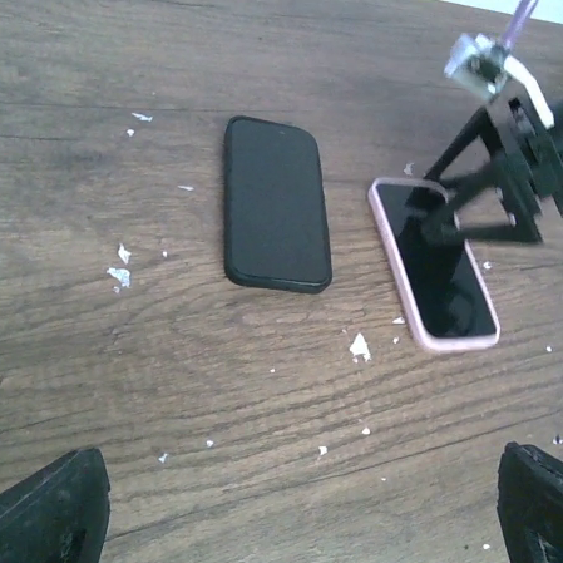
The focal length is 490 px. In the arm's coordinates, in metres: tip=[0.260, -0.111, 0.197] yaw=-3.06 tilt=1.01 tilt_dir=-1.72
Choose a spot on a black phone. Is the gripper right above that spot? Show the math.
Black phone: at (276, 221)
Going straight down, the gripper lands at: (179, 547)
Gap right in the image ~ 0.043 m
Gap up in the image ~ 0.209 m
Image right, in the arm's axes = (cos(yaw), sin(yaw)) = (cos(-3.06), sin(-3.06)) = (-0.997, -0.082)
Image up, in the arm's axes = (-sin(yaw), cos(yaw)) = (0.082, -0.997)
Move = gap right * image right + gap up * image up = 0.043 * (-0.997, -0.082) + 0.209 * (0.082, -0.997) = (-0.026, -0.212) m
Target = tip + move = (0.260, -0.111) + (-0.026, -0.212) = (0.234, -0.323) m
Distance to move = sqrt((-0.026)**2 + (-0.212)**2) = 0.214 m
Lined up (within 0.02 m)? 0.214 >= 0.02, so no
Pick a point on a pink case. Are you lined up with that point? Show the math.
Pink case: at (426, 340)
Going straight down, the gripper lands at: (179, 547)
Gap right in the image ~ 0.160 m
Gap up in the image ~ 0.135 m
Image right, in the arm's axes = (cos(yaw), sin(yaw)) = (cos(-3.06), sin(-3.06)) = (-0.997, -0.082)
Image up, in the arm's axes = (-sin(yaw), cos(yaw)) = (0.082, -0.997)
Move = gap right * image right + gap up * image up = 0.160 * (-0.997, -0.082) + 0.135 * (0.082, -0.997) = (-0.148, -0.148) m
Target = tip + move = (0.260, -0.111) + (-0.148, -0.148) = (0.112, -0.259) m
Distance to move = sqrt((-0.148)**2 + (-0.148)**2) = 0.209 m
Lined up (within 0.02 m)? 0.209 >= 0.02, so no
